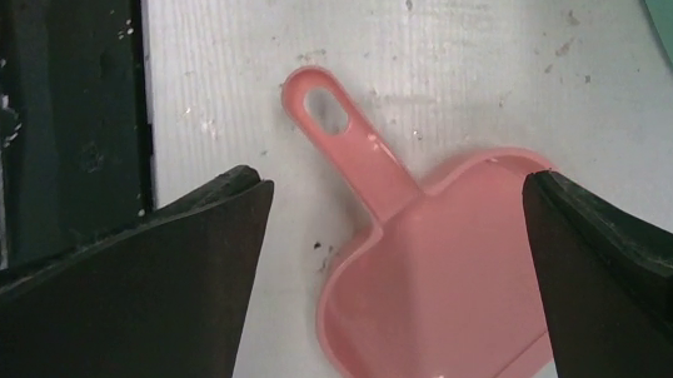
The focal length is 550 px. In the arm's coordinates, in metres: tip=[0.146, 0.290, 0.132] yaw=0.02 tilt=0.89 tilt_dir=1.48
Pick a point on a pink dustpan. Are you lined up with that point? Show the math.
Pink dustpan: pixel (433, 334)
Spot straight below the gripper: (370, 155)
Gap right in the image ≈ 0.034 m
Gap up in the image ≈ -0.096 m
Image right, in the arm's axes = (cos(yaw), sin(yaw)) = (cos(0.02), sin(0.02)) = (1.000, 0.020)
Image up, in the arm's axes = (-sin(yaw), cos(yaw)) = (-0.020, 1.000)
Move = gap right · image right + gap up · image up = 0.034 · (1.000, 0.020) + (-0.096) · (-0.020, 1.000) = (0.036, -0.095) m
New position = tip + move = (0.146, 0.290) + (0.036, -0.095) = (0.182, 0.195) m
Distance to move = √(0.036² + (-0.095)²) = 0.102 m
Lined up (within 0.02 m)? 0.102 ≥ 0.02, so no
